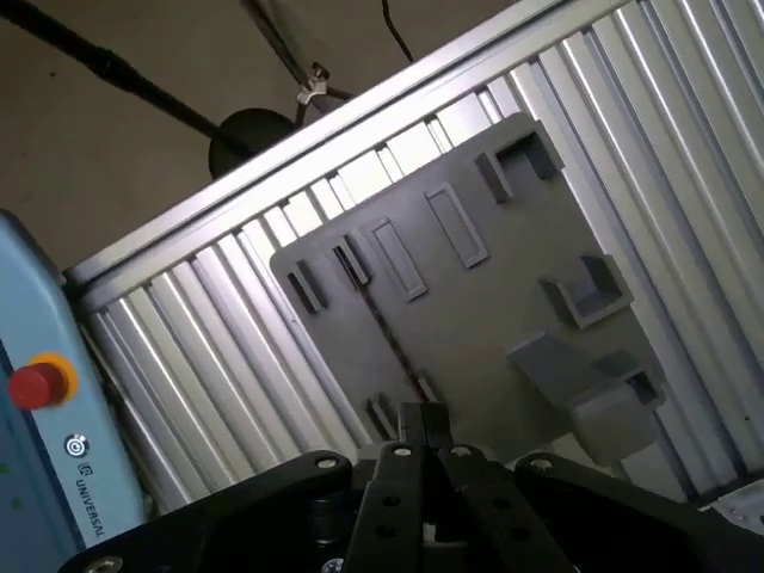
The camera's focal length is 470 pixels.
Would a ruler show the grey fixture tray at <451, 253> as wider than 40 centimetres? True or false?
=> false
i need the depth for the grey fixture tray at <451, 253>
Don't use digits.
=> thirty-three centimetres
